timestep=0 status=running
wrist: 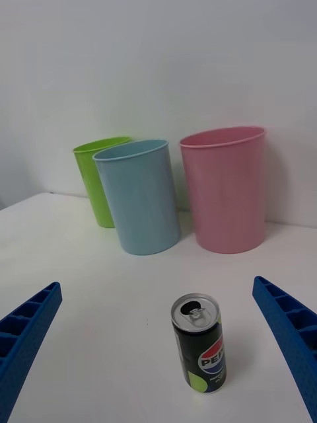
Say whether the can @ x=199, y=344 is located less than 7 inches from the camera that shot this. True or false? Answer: false
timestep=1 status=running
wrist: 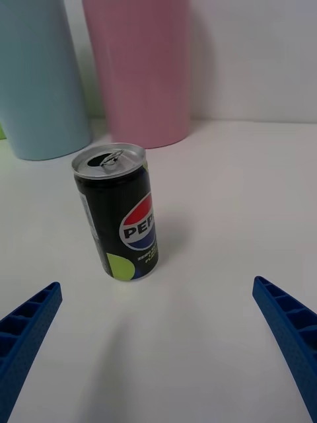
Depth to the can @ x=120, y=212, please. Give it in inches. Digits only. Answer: 7.0
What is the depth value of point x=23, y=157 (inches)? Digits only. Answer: 17.4
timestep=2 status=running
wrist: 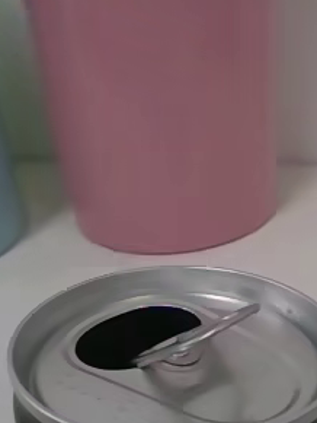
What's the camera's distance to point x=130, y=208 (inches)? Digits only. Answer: 14.0
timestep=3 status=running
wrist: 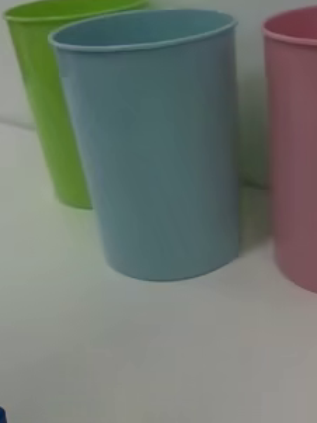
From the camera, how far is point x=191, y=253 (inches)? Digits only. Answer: 20.5
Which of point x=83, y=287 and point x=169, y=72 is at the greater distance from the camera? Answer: point x=83, y=287
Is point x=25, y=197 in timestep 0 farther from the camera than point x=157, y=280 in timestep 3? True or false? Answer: true
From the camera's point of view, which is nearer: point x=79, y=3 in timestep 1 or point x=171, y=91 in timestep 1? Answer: point x=171, y=91 in timestep 1
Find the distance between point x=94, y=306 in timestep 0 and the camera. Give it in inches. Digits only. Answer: 17.9
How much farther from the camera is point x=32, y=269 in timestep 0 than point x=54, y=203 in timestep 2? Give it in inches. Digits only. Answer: 5.5
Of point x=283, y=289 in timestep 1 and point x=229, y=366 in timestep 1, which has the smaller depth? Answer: point x=229, y=366 in timestep 1
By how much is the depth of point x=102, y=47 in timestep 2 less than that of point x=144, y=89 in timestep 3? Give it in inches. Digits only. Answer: 5.0
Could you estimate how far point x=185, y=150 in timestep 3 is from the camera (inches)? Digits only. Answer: 18.6
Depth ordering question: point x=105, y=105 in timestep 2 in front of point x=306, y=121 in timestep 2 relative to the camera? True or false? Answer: true
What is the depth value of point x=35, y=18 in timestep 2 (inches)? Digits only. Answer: 12.9
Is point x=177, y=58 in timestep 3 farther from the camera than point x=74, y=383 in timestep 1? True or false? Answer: true
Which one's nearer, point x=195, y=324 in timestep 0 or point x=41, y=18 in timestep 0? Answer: point x=195, y=324 in timestep 0
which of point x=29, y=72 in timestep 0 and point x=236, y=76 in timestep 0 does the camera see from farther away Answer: point x=29, y=72 in timestep 0
